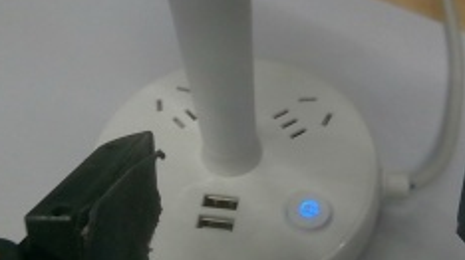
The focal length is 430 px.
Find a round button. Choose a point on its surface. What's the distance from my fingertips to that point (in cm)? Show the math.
Where the fingertips would meet: pixel (299, 161), depth ~ 11.2 cm
Round button: pixel (309, 207), depth ~ 15.6 cm
Ahead = object depth - fingertip depth = 15.6 - 11.2 = 4.4 cm
Right of the fingertips ~ 0.7 cm
Down from the fingertips ~ 1.9 cm
Distance = sqrt(ahead**2 + right**2 + down**2) = sqrt(4.4**2 + 0.7**2 + 1.9**2) = 4.8 cm
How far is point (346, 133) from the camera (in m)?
0.179
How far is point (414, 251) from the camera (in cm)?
17.7
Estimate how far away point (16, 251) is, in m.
0.063
